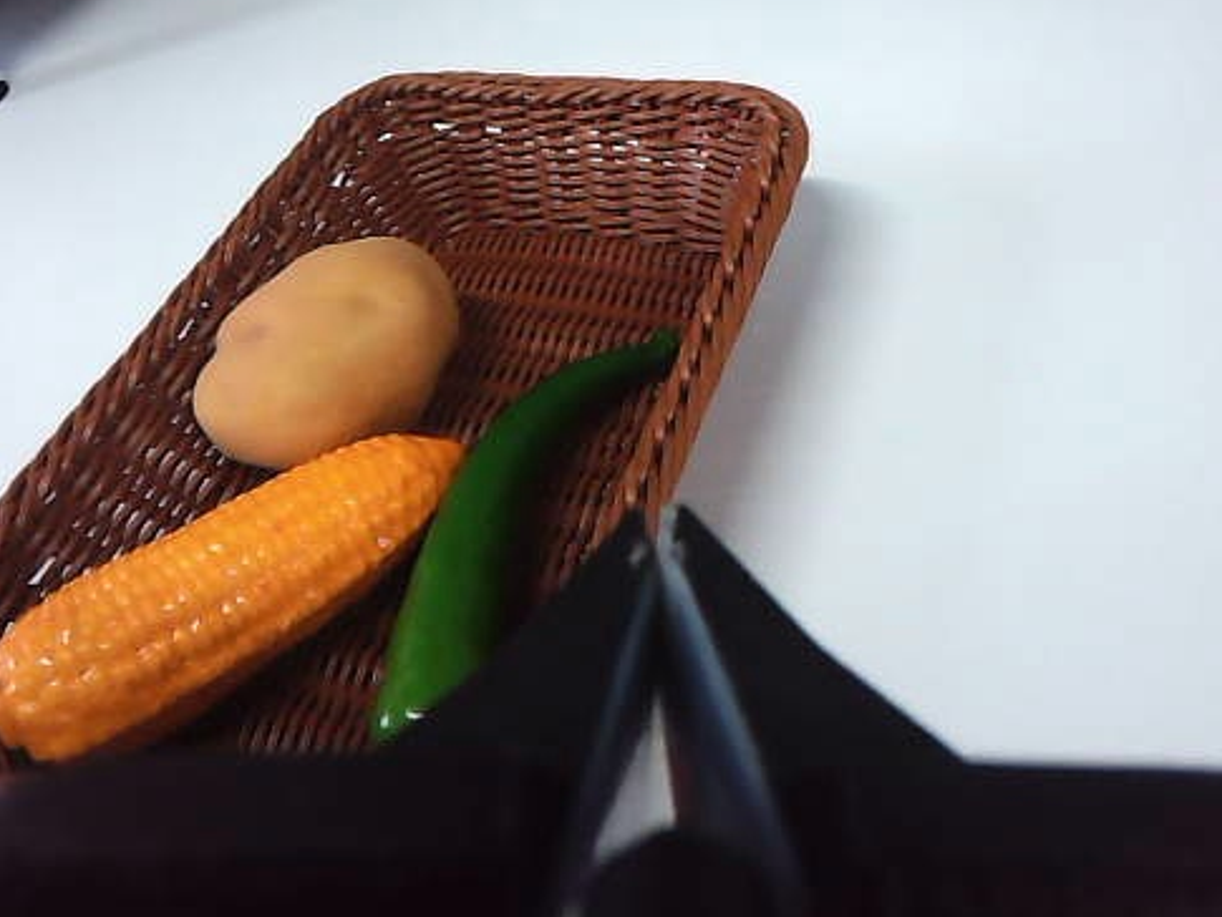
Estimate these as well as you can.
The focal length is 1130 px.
**Question:** Compute the depth of the potato near (333,348) in camera coordinates.
[A] 1.46 m
[B] 0.17 m
[C] 0.71 m
[D] 0.35 m
**Answer:** D

**Question:** Compute the depth of the corn near (139,643) in camera coordinates.
[A] 0.64 m
[B] 0.30 m
**Answer:** B

**Question:** Compute the depth of the basket near (593,210) in camera coordinates.
[A] 0.07 m
[B] 0.44 m
[C] 0.13 m
[D] 0.24 m
**Answer:** B

**Question:** Hey, how wide's the potato near (333,348)?
[A] 0.05 m
[B] 0.08 m
[C] 0.28 m
[D] 0.15 m
**Answer:** B

